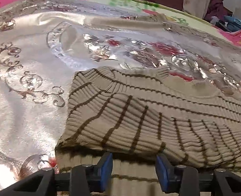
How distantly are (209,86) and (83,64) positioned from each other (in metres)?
0.26

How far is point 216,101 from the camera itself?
32.7 cm

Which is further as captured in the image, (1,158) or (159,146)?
(159,146)

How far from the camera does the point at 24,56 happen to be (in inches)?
11.69

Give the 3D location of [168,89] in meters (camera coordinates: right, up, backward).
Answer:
(0.086, 0.016, -0.317)

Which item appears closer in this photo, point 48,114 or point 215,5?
point 48,114

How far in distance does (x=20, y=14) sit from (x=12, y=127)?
0.49 meters

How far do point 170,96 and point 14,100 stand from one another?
0.25 meters

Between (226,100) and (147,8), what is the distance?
0.85 m

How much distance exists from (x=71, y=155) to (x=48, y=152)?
27mm

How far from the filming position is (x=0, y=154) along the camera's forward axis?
0.16 meters

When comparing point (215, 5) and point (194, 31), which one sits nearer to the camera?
point (194, 31)

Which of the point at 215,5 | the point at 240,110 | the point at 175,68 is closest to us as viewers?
the point at 240,110

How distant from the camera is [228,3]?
1786 mm

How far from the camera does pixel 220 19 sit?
164.8 cm

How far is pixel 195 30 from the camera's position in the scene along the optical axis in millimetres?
840

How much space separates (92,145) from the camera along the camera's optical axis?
19.3cm

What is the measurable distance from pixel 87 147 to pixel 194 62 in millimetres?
389

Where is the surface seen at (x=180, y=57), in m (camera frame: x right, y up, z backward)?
(0.158, 0.111, -0.462)

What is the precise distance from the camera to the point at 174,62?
1.442 ft

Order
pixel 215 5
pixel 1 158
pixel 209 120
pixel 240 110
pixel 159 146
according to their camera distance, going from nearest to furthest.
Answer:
1. pixel 1 158
2. pixel 159 146
3. pixel 209 120
4. pixel 240 110
5. pixel 215 5

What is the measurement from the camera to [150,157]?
197 mm

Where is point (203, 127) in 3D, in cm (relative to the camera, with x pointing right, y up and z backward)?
(12.7, -4.5, -25.8)
